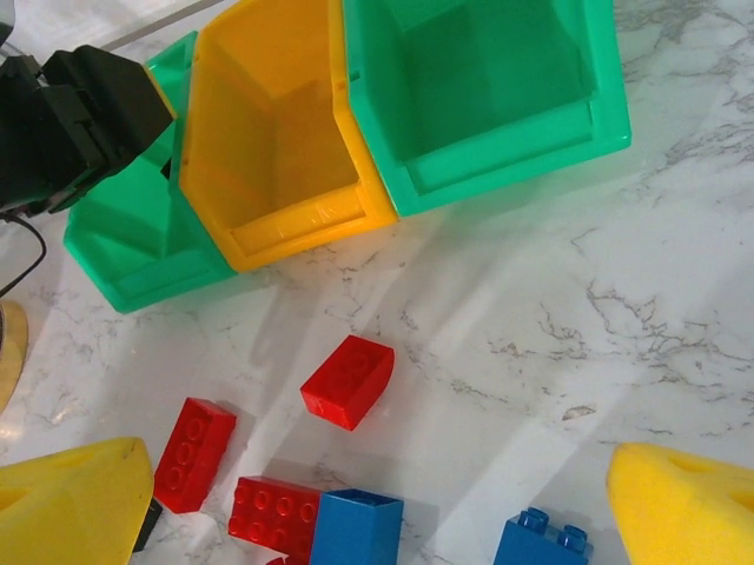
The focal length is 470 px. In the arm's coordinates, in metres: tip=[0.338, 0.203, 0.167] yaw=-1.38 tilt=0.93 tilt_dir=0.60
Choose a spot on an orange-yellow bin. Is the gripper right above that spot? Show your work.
Orange-yellow bin: at (277, 141)
Spot straight below the gripper: (532, 474)
Error right in the picture ≈ -0.168 m
Error up in the picture ≈ 0.248 m
Picture right, in the arm's axes = (cos(yaw), sin(yaw)) = (cos(-1.38), sin(-1.38)) = (0.190, -0.982)
Picture up, in the arm's axes = (-sin(yaw), cos(yaw)) = (0.982, 0.190)
Move = error right × picture right + error up × picture up = -0.168 × (0.190, -0.982) + 0.248 × (0.982, 0.190) = (0.212, 0.212) m
Goal = tip + move = (0.338, 0.203) + (0.212, 0.212) = (0.550, 0.415) m
Distance to move = √(0.212² + 0.212²) = 0.300 m
Lined up (within 0.02 m)? 0.300 ≥ 0.02, so no
